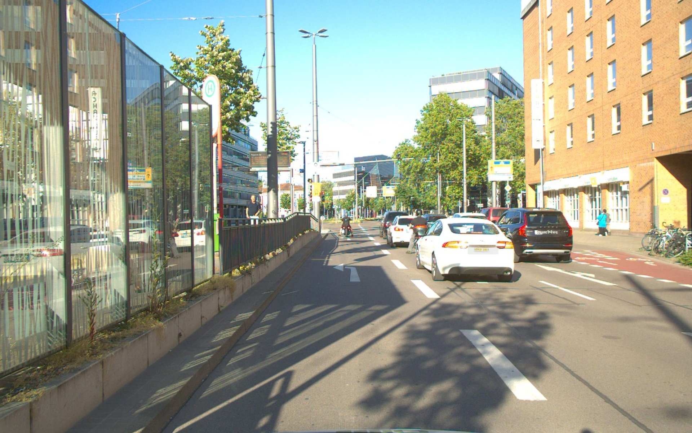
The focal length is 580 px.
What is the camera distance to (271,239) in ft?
49.4

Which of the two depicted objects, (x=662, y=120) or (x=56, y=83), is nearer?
(x=56, y=83)

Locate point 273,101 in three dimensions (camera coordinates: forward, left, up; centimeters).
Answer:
(1838, 248, 335)

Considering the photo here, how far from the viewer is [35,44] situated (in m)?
3.98

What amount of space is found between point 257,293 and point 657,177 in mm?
29488

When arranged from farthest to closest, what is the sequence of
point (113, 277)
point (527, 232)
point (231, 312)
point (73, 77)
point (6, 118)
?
1. point (527, 232)
2. point (231, 312)
3. point (113, 277)
4. point (73, 77)
5. point (6, 118)

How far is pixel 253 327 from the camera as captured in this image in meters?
7.90

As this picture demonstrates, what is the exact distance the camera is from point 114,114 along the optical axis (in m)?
5.35

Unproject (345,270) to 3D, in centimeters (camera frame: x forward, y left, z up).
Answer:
(1598, 16, -151)

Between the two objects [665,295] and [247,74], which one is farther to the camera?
[247,74]

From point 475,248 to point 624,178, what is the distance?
26.9 metres

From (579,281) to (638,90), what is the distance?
82.0 feet

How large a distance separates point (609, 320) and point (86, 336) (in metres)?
7.36

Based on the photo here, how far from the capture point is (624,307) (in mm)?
9954

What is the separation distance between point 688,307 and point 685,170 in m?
26.4

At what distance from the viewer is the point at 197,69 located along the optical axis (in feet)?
48.3

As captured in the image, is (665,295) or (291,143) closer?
(665,295)

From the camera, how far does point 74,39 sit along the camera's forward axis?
14.8 ft

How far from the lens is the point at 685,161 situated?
108ft

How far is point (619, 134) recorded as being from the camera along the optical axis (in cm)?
3703

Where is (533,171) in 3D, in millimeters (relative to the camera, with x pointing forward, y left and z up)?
(54227, -16952, 3719)

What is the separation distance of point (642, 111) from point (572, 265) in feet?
65.1

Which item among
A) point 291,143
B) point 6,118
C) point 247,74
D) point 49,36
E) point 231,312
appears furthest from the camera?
point 291,143
